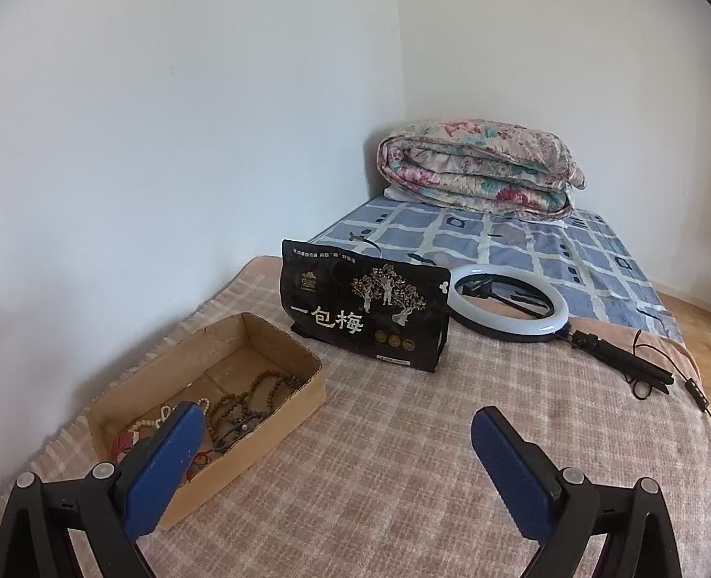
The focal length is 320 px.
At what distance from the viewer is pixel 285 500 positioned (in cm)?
25.9

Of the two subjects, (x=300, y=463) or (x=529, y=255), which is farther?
(x=529, y=255)

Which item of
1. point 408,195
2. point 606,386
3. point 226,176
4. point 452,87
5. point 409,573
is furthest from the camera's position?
point 452,87

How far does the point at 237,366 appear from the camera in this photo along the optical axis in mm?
410

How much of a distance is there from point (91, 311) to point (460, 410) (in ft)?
1.710

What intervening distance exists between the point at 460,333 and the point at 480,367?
0.079 m

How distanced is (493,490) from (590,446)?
0.149m

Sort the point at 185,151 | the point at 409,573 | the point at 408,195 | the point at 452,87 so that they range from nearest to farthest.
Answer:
the point at 409,573
the point at 185,151
the point at 408,195
the point at 452,87

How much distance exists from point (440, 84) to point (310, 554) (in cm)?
166.3

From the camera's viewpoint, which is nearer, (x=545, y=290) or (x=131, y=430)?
(x=131, y=430)

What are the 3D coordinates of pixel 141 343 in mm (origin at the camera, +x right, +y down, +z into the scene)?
(-353, 85, 444)

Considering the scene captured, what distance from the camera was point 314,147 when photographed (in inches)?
31.82

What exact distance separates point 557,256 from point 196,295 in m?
0.887

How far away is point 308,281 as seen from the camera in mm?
441

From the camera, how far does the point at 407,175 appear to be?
1.081 m

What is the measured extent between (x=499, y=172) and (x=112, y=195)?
3.506ft

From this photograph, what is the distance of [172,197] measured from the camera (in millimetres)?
458

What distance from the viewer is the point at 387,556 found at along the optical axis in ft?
0.685

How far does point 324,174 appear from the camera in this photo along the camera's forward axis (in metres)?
0.885

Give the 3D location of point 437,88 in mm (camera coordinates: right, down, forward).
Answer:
(398, -955, 1288)

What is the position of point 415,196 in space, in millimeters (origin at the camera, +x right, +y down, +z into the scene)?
(218, -334, 1121)

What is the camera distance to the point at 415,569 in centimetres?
19.5

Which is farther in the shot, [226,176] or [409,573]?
[226,176]
